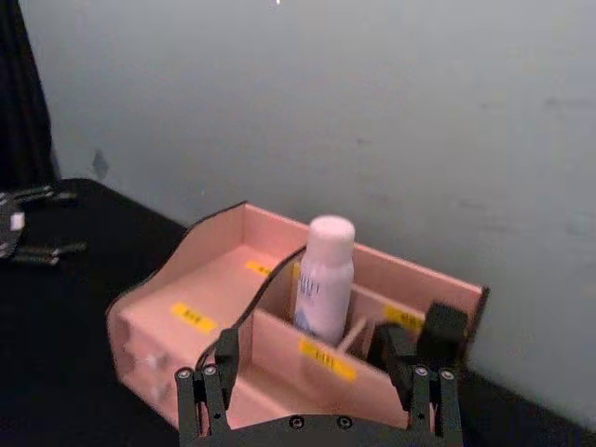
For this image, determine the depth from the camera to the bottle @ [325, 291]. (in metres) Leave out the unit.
0.282
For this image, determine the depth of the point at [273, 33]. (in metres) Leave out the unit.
0.439
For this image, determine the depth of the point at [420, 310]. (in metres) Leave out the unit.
0.349
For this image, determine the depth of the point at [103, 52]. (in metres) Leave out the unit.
0.657
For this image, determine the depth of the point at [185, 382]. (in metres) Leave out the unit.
0.132
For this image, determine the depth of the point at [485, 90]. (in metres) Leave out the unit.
0.328
